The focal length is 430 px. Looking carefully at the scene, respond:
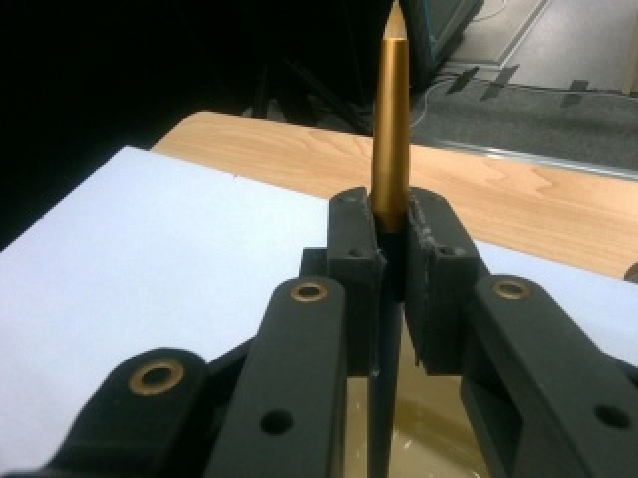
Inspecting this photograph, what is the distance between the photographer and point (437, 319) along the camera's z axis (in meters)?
0.082

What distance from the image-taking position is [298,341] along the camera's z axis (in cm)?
6.3

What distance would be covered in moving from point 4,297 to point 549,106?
1.472m

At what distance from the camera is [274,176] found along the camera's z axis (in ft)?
1.447

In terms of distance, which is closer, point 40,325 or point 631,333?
point 631,333

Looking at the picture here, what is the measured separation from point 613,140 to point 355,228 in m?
1.394

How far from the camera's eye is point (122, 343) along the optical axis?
0.335 m

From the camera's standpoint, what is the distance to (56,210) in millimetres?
488

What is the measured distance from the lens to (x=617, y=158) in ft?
3.708

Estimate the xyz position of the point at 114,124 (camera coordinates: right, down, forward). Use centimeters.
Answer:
(-44.0, -24.9, 97.0)

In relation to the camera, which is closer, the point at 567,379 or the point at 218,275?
the point at 567,379

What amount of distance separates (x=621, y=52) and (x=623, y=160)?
541 mm

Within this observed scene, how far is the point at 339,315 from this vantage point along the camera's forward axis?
69 millimetres

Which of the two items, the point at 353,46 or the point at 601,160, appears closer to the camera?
the point at 601,160

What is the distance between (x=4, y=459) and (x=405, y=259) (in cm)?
33.5

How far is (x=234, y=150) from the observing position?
1.625 ft

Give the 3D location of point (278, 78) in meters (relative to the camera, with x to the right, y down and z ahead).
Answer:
(-0.134, -0.537, 1.459)

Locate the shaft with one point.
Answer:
[389, 128]
